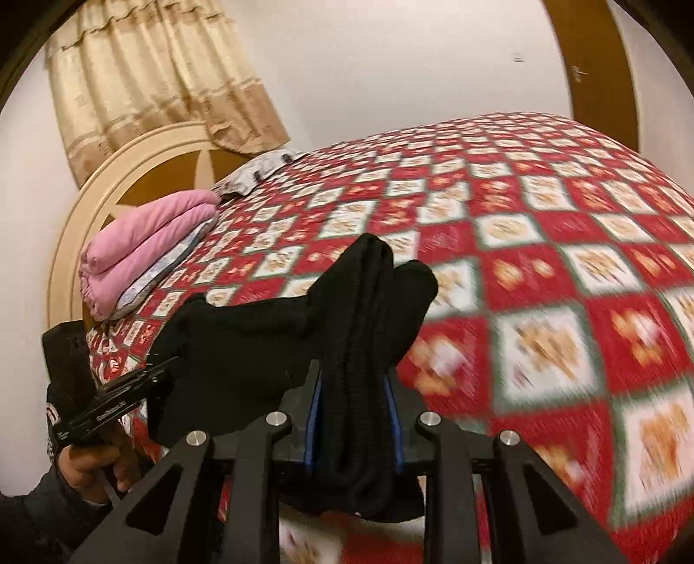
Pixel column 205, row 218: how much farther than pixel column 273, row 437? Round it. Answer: 74 cm.
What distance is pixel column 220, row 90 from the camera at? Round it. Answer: 118 cm.
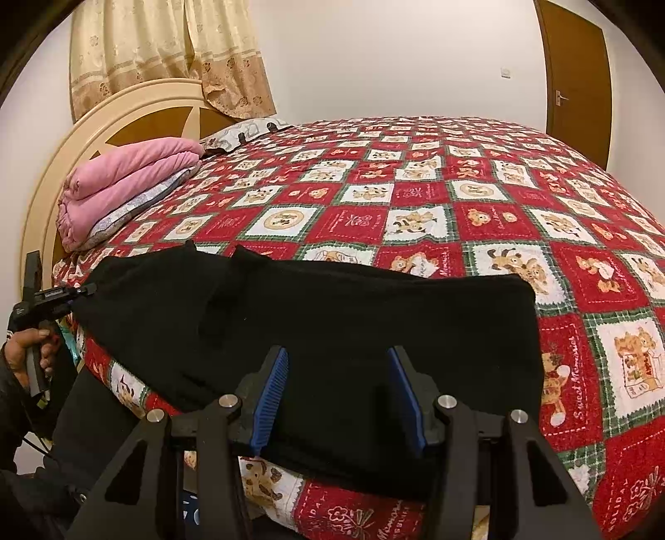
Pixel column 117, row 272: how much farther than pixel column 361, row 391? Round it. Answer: 15 cm.
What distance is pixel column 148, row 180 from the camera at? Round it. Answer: 59 cm.
